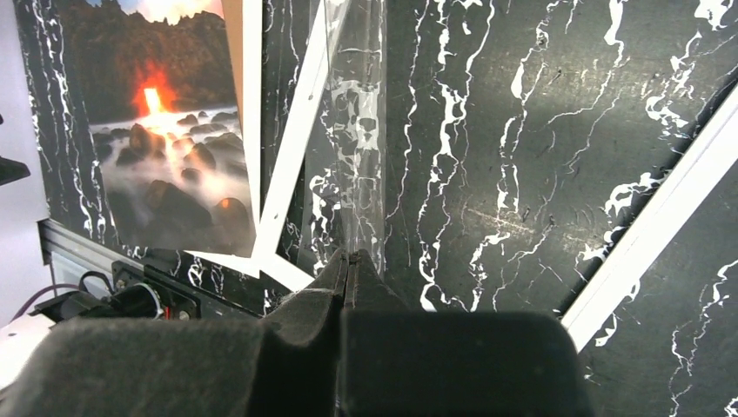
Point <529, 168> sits 12.8 in from the camera.
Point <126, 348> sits 1.2 in from the camera.
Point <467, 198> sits 14.0 in from the camera.
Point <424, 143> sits 14.2 in from the camera.
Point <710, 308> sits 11.6 in from the camera.
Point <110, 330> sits 1.3 in from the camera.
